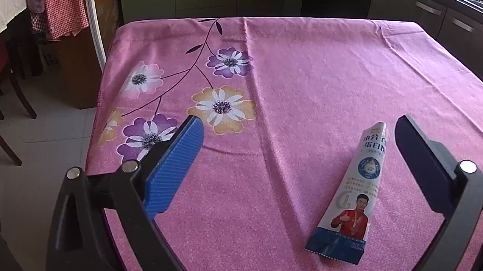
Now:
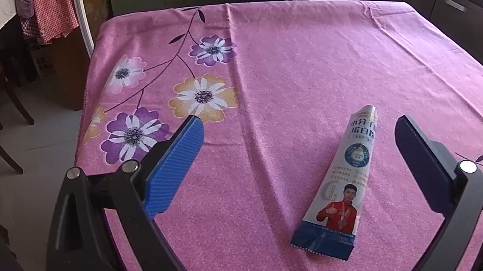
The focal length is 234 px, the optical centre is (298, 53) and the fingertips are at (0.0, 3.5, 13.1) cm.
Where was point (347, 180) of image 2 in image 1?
[360, 190]
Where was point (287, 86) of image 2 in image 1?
[302, 101]
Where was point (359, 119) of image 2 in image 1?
[371, 135]
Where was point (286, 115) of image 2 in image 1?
[302, 129]
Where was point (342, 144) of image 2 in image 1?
[355, 158]
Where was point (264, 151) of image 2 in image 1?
[281, 162]
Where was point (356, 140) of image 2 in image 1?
[369, 154]
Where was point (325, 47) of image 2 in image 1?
[339, 64]
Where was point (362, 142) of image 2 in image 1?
[374, 156]
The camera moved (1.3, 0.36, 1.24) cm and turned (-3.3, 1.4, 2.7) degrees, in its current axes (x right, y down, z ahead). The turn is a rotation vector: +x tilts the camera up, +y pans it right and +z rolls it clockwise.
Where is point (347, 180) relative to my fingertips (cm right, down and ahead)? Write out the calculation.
Same point in image 1: (360, 190)
Lens distortion: too large to triangulate
Estimated depth ≈ 14.0 cm
Right of the camera ≈ 3.4 cm
Down from the camera ≈ 8.7 cm
From the fingertips = (right, down, depth) - fingertips = (3.4, 8.7, 14.0) - (0.0, 3.5, 13.1) = (3.4, 5.2, 0.9) cm
Would closing now pinch that exact spot? no
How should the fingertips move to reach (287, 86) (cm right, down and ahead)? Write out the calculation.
Same point in image 1: (302, 101)
Lens distortion: too large to triangulate
Estimated depth ≈ 25.3 cm
Right of the camera = (x - centre x) × depth / focal length = (287 - 298) × 25.3 / 234 = -1.2 cm
Down from the camera = (y - centre y) × depth / focal length = (86 - 53) × 25.3 / 234 = 3.6 cm
From the fingertips = (right, down, depth) - fingertips = (-1.2, 3.6, 25.3) - (0.0, 3.5, 13.1) = (-1.2, 0.1, 12.2) cm
Would closing now pinch that exact spot? no
